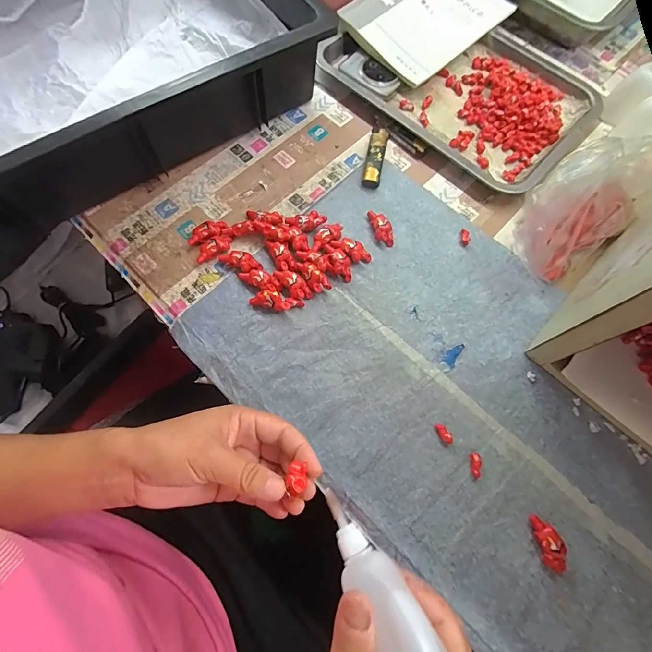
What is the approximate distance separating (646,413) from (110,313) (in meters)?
0.71

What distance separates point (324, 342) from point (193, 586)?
26.3 centimetres

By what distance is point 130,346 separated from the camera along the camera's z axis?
0.53m

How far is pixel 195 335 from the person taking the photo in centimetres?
34.5

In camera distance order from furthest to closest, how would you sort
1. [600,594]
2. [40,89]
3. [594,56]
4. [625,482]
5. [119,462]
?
[594,56] → [40,89] → [625,482] → [600,594] → [119,462]

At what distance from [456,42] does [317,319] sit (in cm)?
40.0

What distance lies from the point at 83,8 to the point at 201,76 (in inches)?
11.07

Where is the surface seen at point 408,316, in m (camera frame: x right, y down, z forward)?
(0.080, -0.009, 0.357)

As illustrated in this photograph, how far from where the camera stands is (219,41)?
0.44 metres

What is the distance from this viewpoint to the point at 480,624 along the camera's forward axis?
10.89 inches

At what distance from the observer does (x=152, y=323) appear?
533 mm

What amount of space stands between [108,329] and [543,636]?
659 millimetres

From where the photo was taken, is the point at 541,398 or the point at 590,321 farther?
the point at 541,398

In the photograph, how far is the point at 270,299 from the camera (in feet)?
1.12

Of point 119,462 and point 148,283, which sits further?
point 148,283

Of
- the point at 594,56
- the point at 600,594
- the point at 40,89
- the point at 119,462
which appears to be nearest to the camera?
the point at 119,462

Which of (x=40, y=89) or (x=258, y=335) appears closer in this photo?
(x=258, y=335)

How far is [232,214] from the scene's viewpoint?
1.286 ft

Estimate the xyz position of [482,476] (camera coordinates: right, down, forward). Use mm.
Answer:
(133, 128, 313)

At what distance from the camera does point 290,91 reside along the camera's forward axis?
1.342 feet

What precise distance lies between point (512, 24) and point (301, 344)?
52.3 centimetres

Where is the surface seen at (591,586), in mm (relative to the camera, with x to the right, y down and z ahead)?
(207, 203, 286)

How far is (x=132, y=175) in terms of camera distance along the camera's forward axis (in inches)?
14.91
